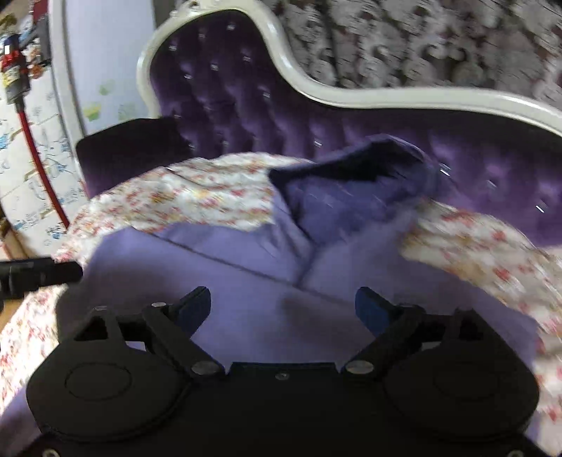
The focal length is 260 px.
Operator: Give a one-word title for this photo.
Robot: Laundry
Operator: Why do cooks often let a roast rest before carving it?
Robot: Resting helps the meat hold on to its juices when it is cut.
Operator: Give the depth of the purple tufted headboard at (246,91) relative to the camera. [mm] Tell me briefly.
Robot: Roughly 622 millimeters from the viewpoint.
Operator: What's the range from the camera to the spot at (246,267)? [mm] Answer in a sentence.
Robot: That's 263 millimeters.
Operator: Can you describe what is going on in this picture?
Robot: A purple garment is spread out on a bed with a flowery cover, in front of a buttoned purple headboard with a cream frame. Black gripper parts with blue-grey tips fill the bottom of the view. Behind the bed is a grey patterned backdrop, and a red and black pole-like object stands at the left.
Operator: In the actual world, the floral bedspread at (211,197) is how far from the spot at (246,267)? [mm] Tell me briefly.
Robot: Around 240 millimeters, point to point.
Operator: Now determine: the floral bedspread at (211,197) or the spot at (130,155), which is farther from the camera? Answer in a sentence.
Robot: The spot at (130,155) is the more distant one.
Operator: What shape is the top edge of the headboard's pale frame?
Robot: Curved and wavy
